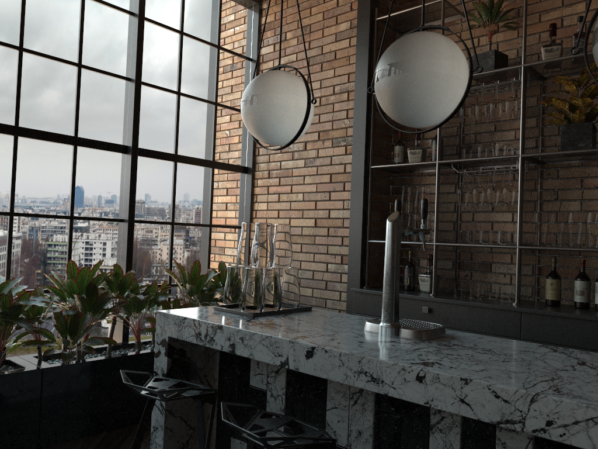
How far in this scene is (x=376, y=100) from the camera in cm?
201

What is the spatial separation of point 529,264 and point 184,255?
2.65 meters

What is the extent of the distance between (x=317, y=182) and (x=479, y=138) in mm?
1295

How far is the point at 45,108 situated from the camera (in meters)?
3.49

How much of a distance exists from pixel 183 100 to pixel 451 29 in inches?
86.9

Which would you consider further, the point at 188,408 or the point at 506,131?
the point at 506,131

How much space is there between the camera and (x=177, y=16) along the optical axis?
14.0 ft

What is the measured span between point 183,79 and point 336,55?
1.28 m

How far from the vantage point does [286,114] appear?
223 centimetres

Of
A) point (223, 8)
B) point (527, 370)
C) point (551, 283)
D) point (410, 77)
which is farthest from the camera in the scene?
point (223, 8)

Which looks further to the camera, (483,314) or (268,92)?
(483,314)

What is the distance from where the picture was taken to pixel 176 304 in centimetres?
377

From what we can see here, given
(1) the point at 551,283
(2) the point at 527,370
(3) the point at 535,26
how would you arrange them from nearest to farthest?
(2) the point at 527,370
(1) the point at 551,283
(3) the point at 535,26

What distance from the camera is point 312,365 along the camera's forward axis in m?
1.72

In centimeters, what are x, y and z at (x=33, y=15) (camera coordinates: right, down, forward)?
(-176, -138, 343)

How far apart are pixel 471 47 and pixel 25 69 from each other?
3.13 metres

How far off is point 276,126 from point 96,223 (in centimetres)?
208

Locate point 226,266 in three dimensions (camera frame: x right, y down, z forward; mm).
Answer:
(-603, 346, 4296)

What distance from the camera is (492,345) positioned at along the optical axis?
6.06 ft

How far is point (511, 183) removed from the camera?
3629 millimetres

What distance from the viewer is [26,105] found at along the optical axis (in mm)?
3400

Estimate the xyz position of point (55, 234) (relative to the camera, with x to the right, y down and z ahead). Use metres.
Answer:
(-1.67, 0.07, 3.55)

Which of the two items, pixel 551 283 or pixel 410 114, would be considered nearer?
pixel 410 114
